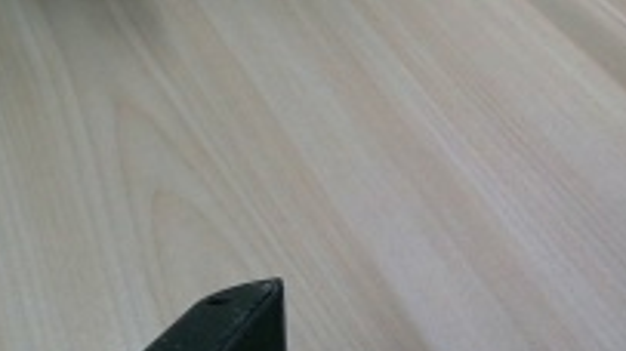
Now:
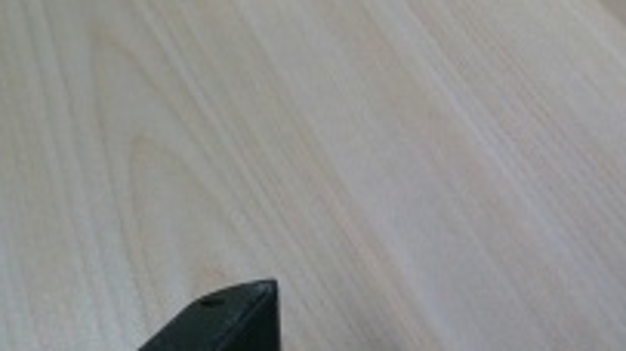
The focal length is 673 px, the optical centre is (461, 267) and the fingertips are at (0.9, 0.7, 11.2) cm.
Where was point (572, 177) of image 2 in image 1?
[550, 199]
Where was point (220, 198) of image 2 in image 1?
[233, 240]
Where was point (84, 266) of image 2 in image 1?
[115, 307]
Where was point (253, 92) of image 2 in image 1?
[258, 143]
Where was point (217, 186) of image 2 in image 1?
[230, 229]
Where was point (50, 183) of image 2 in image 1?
[83, 236]
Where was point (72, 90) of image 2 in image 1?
[99, 153]
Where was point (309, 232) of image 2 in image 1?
[313, 265]
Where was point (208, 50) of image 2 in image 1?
[217, 108]
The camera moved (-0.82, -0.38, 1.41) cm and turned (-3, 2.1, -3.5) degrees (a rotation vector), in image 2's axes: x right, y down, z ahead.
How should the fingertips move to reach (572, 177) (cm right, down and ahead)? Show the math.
Match in image 1: (550, 199)
Lens distortion: small
With the camera's turn undone = (550, 199) rotated by (3, -2.1, 3.5) degrees = (531, 168)
Disparity in x = 531 − 572 = -41 px
Pixels from centre = 531 − 461 = 70 px
Depth = (focal length × move right − pixels from centre × move ahead) ÷ disparity = (673 × (-0.82) − 70 × 1.41) ÷ (-41) = (-551.86 − 98.7) ÷ (-41) = -650.56 ÷ (-41) = 15.9 cm
Right of the camera = (x − centre x) × depth ÷ focal length = (572 − 461) × 15.9 ÷ 673 = 2.6 cm
Down from the camera = (y − centre y) × depth ÷ focal length = (177 − 267) × 15.9 ÷ 673 = -2.1 cm
From the fingertips = (right, down, depth) − fingertips = (2.6, -2.1, 15.9) − (0.9, 0.7, 11.2) = (1.7, -2.8, 4.7) cm
Would closing now pinch that exact spot? no
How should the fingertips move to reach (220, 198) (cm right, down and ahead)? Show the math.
Match in image 1: (233, 240)
Lens distortion: small
With the camera's turn undone = (233, 240) rotated by (3, -2.1, 3.5) degrees = (207, 189)
Disparity in x = 207 − 220 = -13 px
Pixels from centre = 207 − 461 = -254 px
Depth = (focal length × move right − pixels from centre × move ahead) ÷ disparity = (673 × (-0.82) − (-254) × 1.41) ÷ (-13) = (-551.86 − (-358.14)) ÷ (-13) = -193.72 ÷ (-13) = 14.9 cm
Right of the camera = (x − centre x) × depth ÷ focal length = (220 − 461) × 14.9 ÷ 673 = -5.3 cm
Down from the camera = (y − centre y) × depth ÷ focal length = (198 − 267) × 14.9 ÷ 673 = -1.5 cm
From the fingertips = (right, down, depth) − fingertips = (-5.3, -1.5, 14.9) − (0.9, 0.7, 11.2) = (-6.2, -2.2, 3.7) cm
Would closing now pinch that exact spot? no
